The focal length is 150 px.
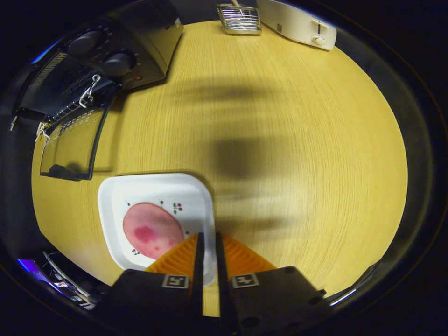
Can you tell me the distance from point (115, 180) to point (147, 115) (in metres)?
0.109

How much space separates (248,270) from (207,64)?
28.8cm

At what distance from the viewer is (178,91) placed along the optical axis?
17.5 centimetres

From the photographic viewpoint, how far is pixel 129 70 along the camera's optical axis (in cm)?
12.5

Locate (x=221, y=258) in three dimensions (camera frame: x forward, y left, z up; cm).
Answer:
(9.3, 0.1, -7.8)

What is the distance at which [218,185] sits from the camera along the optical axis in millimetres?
149

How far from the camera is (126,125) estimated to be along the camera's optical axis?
175 mm

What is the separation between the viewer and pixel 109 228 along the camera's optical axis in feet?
0.461

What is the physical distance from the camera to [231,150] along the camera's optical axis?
154mm

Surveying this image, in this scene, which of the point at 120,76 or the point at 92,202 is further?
the point at 92,202

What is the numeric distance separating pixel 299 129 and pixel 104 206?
26.2 centimetres

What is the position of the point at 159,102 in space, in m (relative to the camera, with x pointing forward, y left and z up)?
(0.175, 0.087, 0.104)

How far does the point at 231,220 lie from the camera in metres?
0.142

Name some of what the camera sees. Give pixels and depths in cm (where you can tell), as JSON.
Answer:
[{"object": "white square plate", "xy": [118, 200], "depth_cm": 15.3}, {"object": "small metal wire rack", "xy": [240, 19]}, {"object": "black toaster oven", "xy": [120, 56]}, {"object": "white pop-up toaster", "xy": [297, 23]}]

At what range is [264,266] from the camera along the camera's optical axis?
0.258 feet

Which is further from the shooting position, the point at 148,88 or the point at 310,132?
the point at 148,88

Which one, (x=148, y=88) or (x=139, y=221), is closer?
(x=139, y=221)

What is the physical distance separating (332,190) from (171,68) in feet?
1.006
